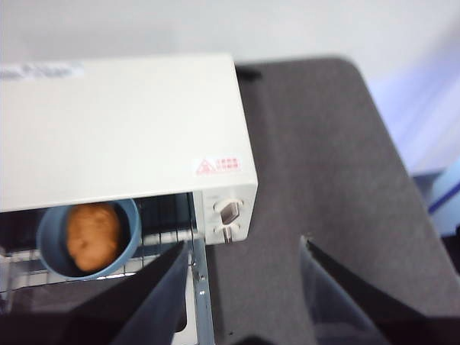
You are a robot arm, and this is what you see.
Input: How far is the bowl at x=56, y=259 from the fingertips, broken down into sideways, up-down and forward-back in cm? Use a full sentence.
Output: It needs 22.2 cm to the left, 15.6 cm down and 22.7 cm forward.
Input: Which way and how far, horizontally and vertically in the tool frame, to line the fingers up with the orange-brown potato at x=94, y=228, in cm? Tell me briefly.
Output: Move 17.6 cm to the left and 12.0 cm down.
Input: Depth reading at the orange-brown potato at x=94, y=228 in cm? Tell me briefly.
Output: Looks like 39.6 cm.
